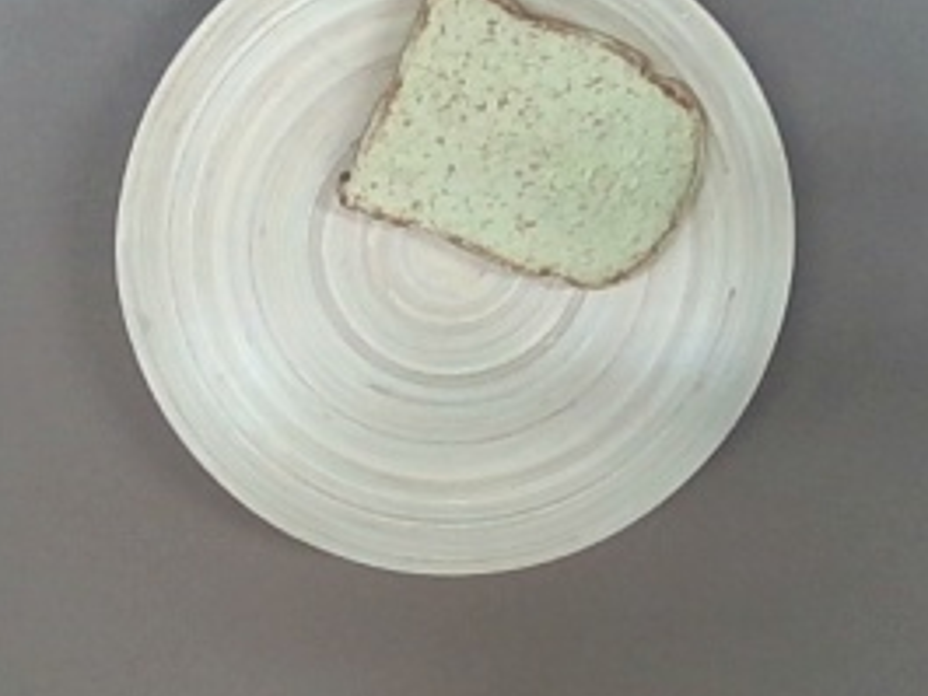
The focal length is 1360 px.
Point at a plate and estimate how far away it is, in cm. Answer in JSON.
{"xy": [411, 407], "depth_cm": 64.4}
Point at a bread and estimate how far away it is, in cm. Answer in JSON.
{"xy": [530, 138], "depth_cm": 59.5}
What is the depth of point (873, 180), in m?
0.639
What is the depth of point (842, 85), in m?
0.630
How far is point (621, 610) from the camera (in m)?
0.684
